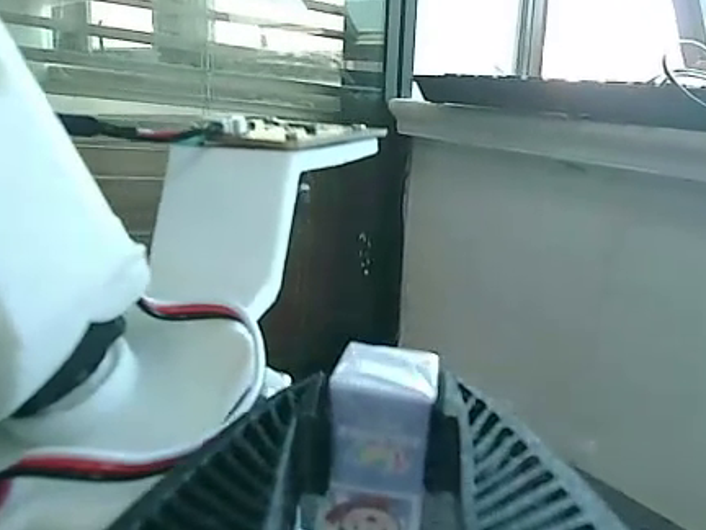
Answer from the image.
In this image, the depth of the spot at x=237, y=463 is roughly 4 in.
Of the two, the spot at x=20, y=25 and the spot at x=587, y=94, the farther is the spot at x=20, y=25.
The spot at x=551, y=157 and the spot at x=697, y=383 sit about 7 in from each other.
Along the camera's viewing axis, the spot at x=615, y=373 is 20 in out.
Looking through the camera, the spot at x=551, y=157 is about 20 in away.
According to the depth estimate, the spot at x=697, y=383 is 18 in from the camera.
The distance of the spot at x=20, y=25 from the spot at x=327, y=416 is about 21 in.
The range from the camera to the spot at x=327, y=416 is 5 in.
